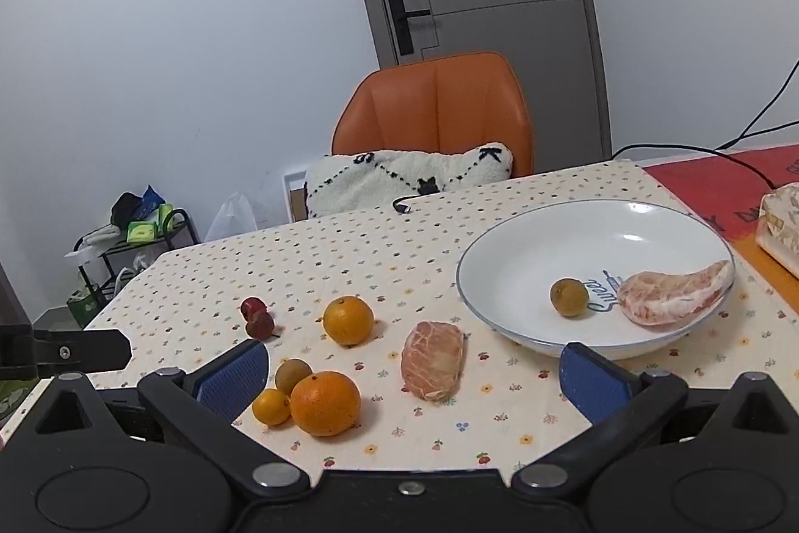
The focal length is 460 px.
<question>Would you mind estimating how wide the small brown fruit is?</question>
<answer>2.7 centimetres</answer>
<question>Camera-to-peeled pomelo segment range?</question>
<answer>25.5 centimetres</answer>
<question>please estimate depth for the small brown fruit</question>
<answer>30.8 centimetres</answer>
